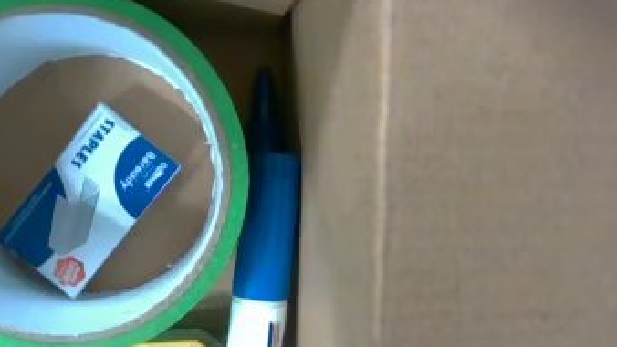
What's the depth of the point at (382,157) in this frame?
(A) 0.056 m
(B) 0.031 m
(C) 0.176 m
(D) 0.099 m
(D)
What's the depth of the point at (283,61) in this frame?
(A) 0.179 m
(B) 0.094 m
(A)
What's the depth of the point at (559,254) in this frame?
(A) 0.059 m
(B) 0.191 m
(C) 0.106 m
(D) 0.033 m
(C)
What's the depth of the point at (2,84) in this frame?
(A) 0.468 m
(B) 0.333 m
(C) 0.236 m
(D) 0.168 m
(D)
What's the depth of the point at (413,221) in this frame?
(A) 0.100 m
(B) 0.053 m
(A)
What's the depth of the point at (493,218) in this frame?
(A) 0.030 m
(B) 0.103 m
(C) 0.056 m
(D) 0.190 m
(B)
